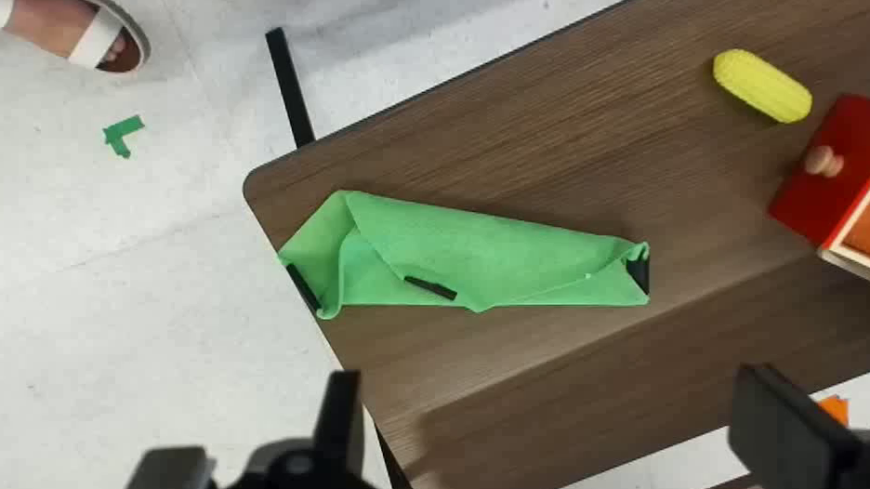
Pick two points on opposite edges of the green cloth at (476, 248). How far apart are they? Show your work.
Physical span ≈ 30.2 cm
Edges: (279, 257), (629, 242)
Span in the image = sqrt((629 - 279)^2 + (257 - 242)^2) = 350 px
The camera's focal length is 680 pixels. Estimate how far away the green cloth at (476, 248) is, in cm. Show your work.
Depth = focal length * physical span / span in the image = 680 * 30.2 / 350 = 58.7 cm
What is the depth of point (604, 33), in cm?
52.9
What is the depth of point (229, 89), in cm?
121.5
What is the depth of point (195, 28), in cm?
116.1
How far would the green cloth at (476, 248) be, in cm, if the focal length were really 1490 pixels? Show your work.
Depth = focal length * physical span / span in the image = 1490 * 30.2 / 350 = 128.6 cm
